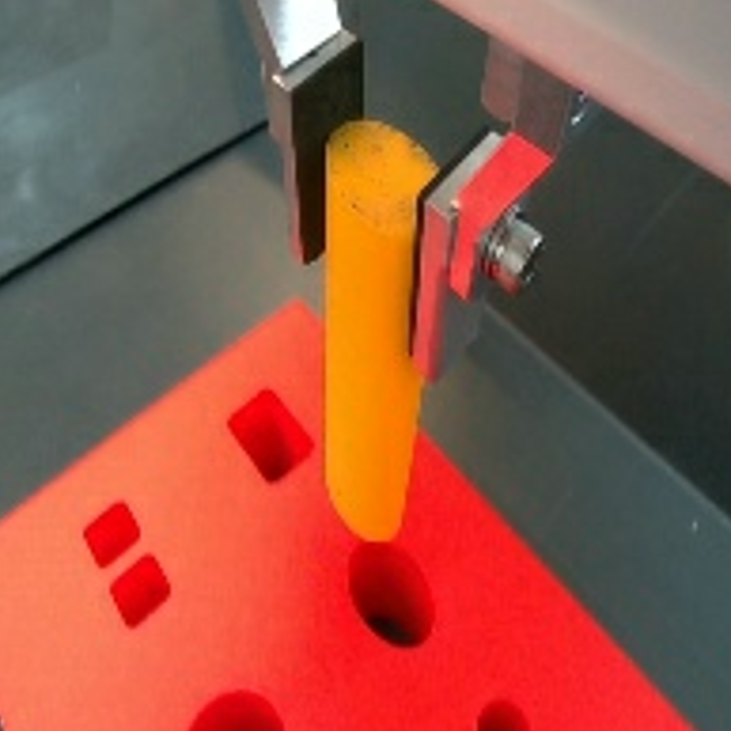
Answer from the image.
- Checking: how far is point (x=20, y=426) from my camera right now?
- 0.319 meters
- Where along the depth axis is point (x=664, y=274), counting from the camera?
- 0.280 meters
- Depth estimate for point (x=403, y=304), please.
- 0.139 meters
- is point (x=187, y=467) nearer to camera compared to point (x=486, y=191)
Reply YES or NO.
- NO
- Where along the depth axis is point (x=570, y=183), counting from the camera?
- 0.305 meters
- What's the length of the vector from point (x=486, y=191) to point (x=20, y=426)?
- 0.301 meters
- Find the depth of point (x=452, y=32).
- 0.350 meters
